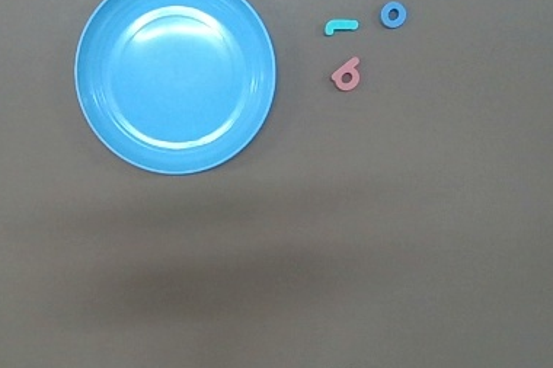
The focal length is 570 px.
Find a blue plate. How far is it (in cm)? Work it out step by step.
Location: (175, 54)
Edges: (86, 117), (264, 28)
Size in the image = √((264 - 86)² + (117 - 28)²) = 199 px
Real size ≈ 19.7 cm
Depth = focal length × real size / size in the image = 570 × 19.7 / 199 = 56.4 cm
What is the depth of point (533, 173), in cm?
58.8
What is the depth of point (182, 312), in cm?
62.7
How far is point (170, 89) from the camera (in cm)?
57.5
